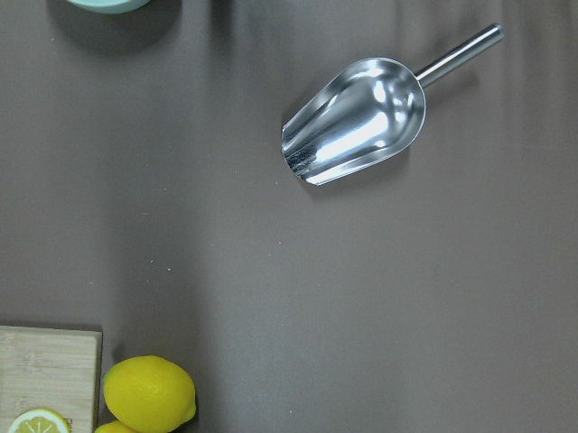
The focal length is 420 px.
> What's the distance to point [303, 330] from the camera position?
About 439 mm.
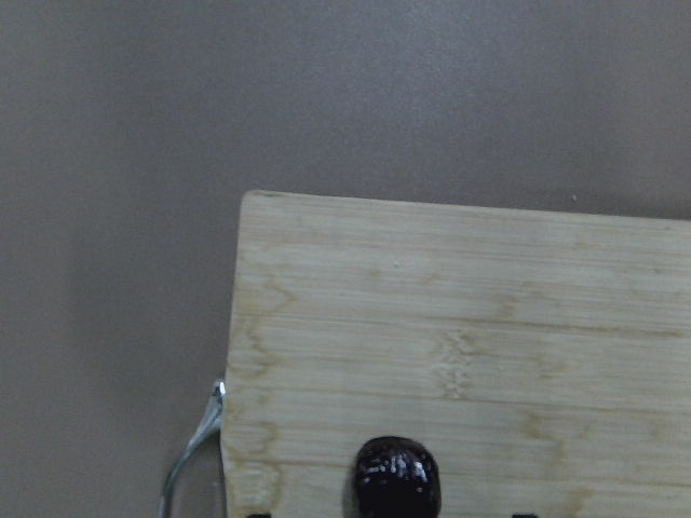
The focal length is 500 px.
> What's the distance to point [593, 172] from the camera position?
About 185 mm.
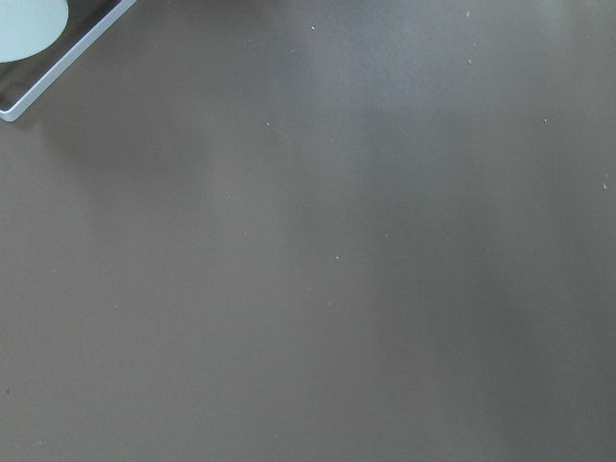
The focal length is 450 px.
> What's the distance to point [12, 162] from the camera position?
About 307 mm.
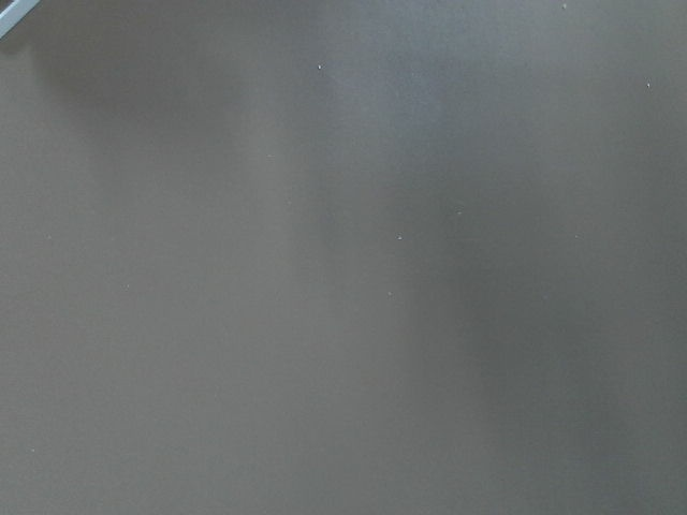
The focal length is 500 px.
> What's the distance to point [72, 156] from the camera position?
About 275 mm.
